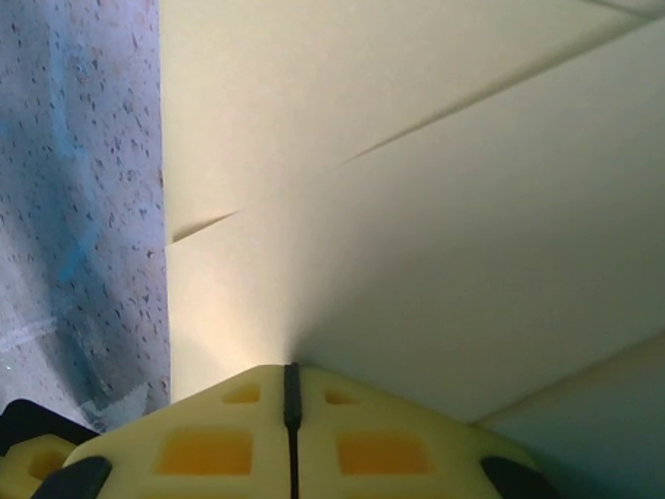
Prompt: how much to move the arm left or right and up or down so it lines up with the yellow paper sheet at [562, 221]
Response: Move 1.0 inches to the right and 1.8 inches up.

